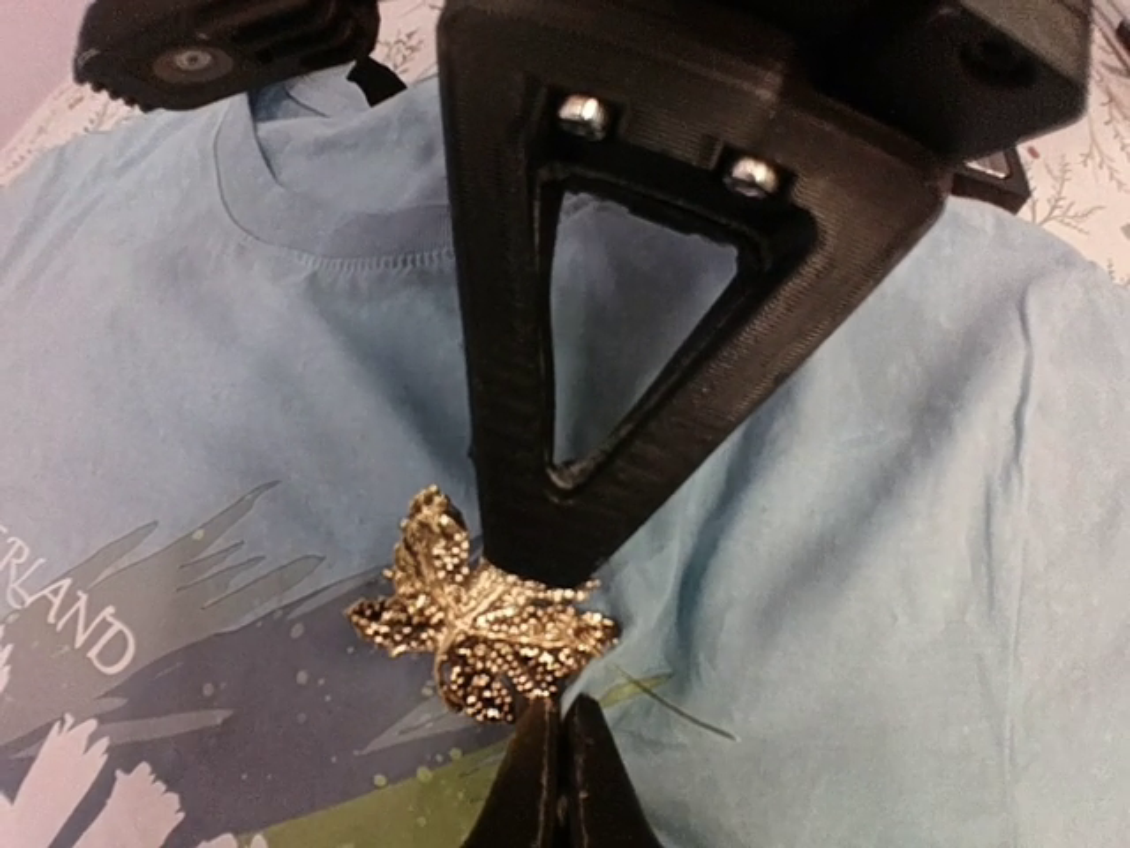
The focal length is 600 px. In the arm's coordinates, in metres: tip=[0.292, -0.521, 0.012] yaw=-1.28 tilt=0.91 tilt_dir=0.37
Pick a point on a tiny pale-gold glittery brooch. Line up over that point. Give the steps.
Tiny pale-gold glittery brooch: pixel (504, 635)
Where the gripper would land: (566, 719)
Error right in the picture ≈ -0.008 m
Error up in the picture ≈ 0.015 m
Picture right, in the arm's axes = (cos(yaw), sin(yaw)) = (cos(-1.28), sin(-1.28)) = (0.287, -0.958)
Picture up, in the arm's axes = (-sin(yaw), cos(yaw)) = (0.958, 0.287)
Move = error right × picture right + error up × picture up = -0.008 × (0.287, -0.958) + 0.015 × (0.958, 0.287) = (0.012, 0.012) m
New position = tip + move = (0.292, -0.521) + (0.012, 0.012) = (0.304, -0.509) m
Length of the move = √(0.012² + 0.012²) = 0.017 m
Lined up to begin with (within 0.02 m)? 0.017 < 0.02, so yes
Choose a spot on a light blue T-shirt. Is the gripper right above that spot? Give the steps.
Light blue T-shirt: pixel (873, 652)
Where the gripper would land: (566, 719)
Error right in the picture ≈ 0.060 m
Error up in the picture ≈ 0.008 m
Picture right, in the arm's axes = (cos(yaw), sin(yaw)) = (cos(-1.28), sin(-1.28)) = (0.287, -0.958)
Picture up, in the arm's axes = (-sin(yaw), cos(yaw)) = (0.958, 0.287)
Move = error right × picture right + error up × picture up = 0.060 × (0.287, -0.958) + 0.008 × (0.958, 0.287) = (0.025, -0.055) m
New position = tip + move = (0.292, -0.521) + (0.025, -0.055) = (0.317, -0.576) m
Length of the move = √(0.025² + (-0.055)²) = 0.060 m
Lined up (within 0.02 m)? 0.060 ≥ 0.02, so no
